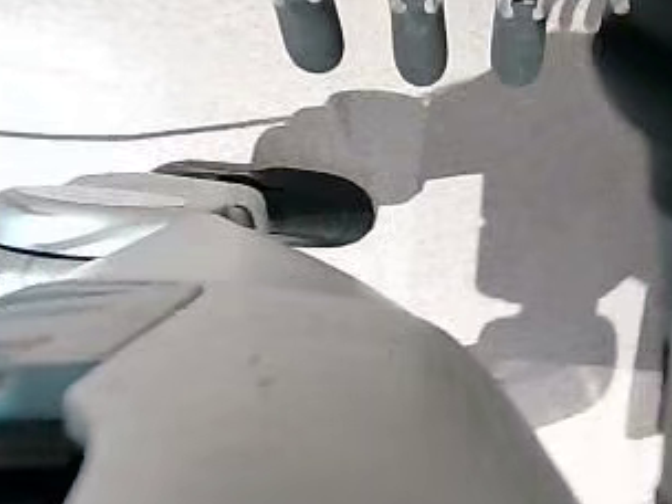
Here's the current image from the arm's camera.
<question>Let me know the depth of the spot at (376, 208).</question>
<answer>71.7 centimetres, roughly.</answer>
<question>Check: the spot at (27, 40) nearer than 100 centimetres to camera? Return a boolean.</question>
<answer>true</answer>
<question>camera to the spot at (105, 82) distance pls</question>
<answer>66.7 centimetres or so.</answer>
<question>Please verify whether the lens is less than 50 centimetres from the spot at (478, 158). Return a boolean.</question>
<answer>false</answer>
